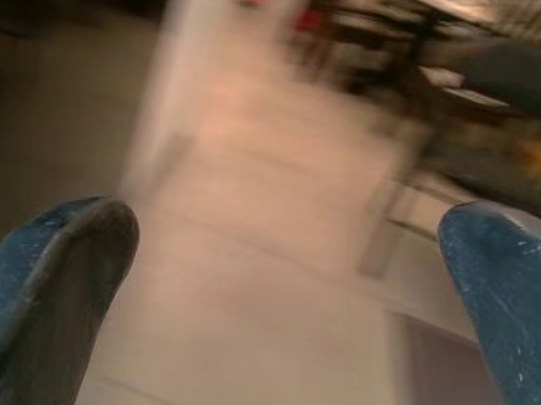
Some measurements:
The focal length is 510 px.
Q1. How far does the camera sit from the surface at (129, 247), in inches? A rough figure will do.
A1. ~4 inches

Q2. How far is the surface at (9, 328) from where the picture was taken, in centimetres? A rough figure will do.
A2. ~6 centimetres

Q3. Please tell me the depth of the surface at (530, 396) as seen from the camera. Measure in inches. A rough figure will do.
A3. ~3 inches

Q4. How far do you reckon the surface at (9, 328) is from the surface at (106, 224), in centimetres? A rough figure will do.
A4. ~3 centimetres

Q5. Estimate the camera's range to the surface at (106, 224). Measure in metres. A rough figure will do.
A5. ~0.09 metres

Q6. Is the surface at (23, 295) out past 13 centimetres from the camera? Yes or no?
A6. no

